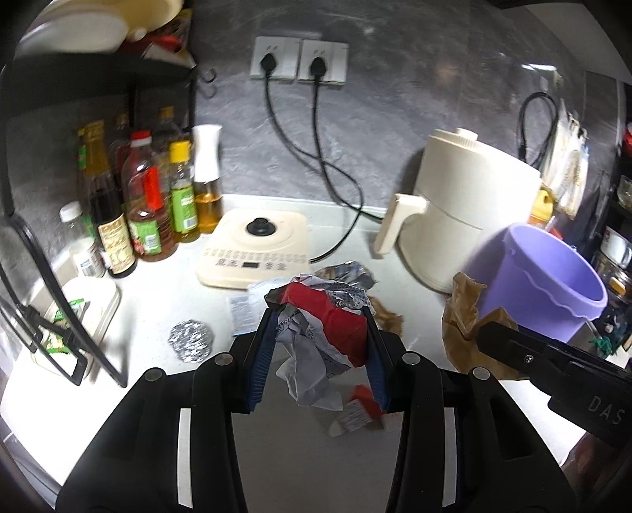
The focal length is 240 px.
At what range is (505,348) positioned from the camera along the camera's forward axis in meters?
0.09

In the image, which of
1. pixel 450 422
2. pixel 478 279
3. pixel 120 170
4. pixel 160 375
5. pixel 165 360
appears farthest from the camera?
pixel 478 279

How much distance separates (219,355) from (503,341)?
13.5 cm

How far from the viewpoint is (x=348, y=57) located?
342mm

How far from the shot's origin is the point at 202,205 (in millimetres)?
418

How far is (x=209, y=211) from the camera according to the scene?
430mm

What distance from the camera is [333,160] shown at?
46.4 centimetres

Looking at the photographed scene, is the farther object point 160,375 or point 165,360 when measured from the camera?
point 165,360

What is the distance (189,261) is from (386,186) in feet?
1.38

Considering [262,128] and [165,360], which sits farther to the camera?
[262,128]

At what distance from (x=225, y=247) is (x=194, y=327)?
173 millimetres

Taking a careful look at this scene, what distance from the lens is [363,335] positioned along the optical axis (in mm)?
100

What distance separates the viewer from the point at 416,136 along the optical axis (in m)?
0.43

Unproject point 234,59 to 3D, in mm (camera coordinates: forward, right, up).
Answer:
(331, -152, 367)

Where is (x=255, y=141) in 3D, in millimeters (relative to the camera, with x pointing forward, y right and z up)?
(432, -117, 221)

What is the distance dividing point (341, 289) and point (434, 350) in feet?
0.78

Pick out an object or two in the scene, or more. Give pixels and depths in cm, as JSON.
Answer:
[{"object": "red-and-white wrapper wad", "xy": [320, 327], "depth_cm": 9.5}]

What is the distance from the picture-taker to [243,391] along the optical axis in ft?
0.21
